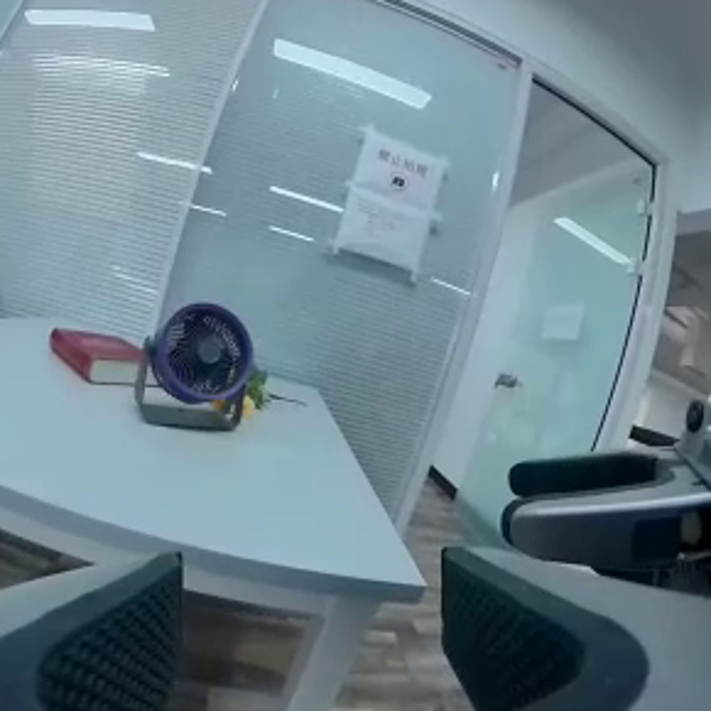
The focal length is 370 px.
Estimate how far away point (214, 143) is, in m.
1.17
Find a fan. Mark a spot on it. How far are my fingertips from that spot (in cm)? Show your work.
Where the fingertips would meet: pixel (345, 550), depth ~ 11.0 cm
Fan: pixel (199, 356), depth ~ 54.3 cm
Forward = object depth - fingertip depth = 54.3 - 11.0 = 43.3 cm
Right of the fingertips ~ -18.9 cm
Down from the fingertips ~ -8.9 cm
Straight-line distance = sqrt(forward**2 + right**2 + down**2) = sqrt(43.3**2 + (-18.9)**2 + (-8.9)**2) = 48.1 cm
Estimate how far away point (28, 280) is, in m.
1.14
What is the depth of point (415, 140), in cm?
126.1
